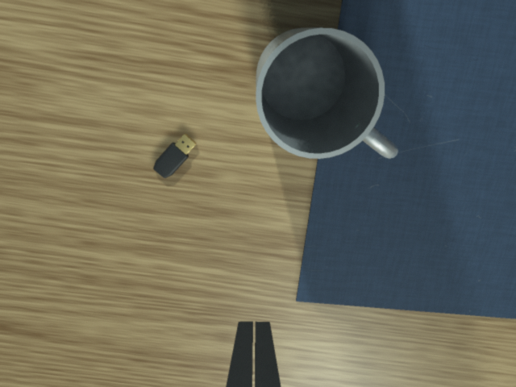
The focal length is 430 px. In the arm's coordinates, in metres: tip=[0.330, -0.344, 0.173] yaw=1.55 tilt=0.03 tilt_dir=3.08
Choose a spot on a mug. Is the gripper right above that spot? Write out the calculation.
Mug: at (321, 93)
Going straight down, the gripper lands at: (255, 149)
Error right in the image ≈ 0.049 m
Error up in the image ≈ 0.045 m
Image right, in the arm's axes = (cos(yaw), sin(yaw)) = (cos(1.55), sin(1.55)) = (0.021, 1.000)
Image up, in the arm's axes = (-sin(yaw), cos(yaw)) = (-1.000, 0.021)
Move = error right × image right + error up × image up = 0.049 × (0.021, 1.000) + 0.045 × (-1.000, 0.021) = (-0.044, 0.050) m
Target = tip + move = (0.330, -0.344) + (-0.044, 0.050) = (0.286, -0.294) m
Length of the move = √((-0.044)² + 0.050²) = 0.067 m
Lined up (within 0.02 m)? 0.067 ≥ 0.02, so no
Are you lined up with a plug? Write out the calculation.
Plug: at (174, 156)
Going straight down, the gripper lands at: (255, 149)
Error right in the image ≈ -0.065 m
Error up in the image ≈ -0.005 m
Image right, in the arm's axes = (cos(yaw), sin(yaw)) = (cos(1.55), sin(1.55)) = (0.021, 1.000)
Image up, in the arm's axes = (-sin(yaw), cos(yaw)) = (-1.000, 0.021)
Move = error right × image right + error up × image up = -0.065 × (0.021, 1.000) + (-0.005) × (-1.000, 0.021) = (0.004, -0.065) m
Target = tip + move = (0.330, -0.344) + (0.004, -0.065) = (0.334, -0.409) m
Length of the move = √(0.004² + (-0.065)²) = 0.065 m
Lined up (within 0.02 m)? 0.065 ≥ 0.02, so no
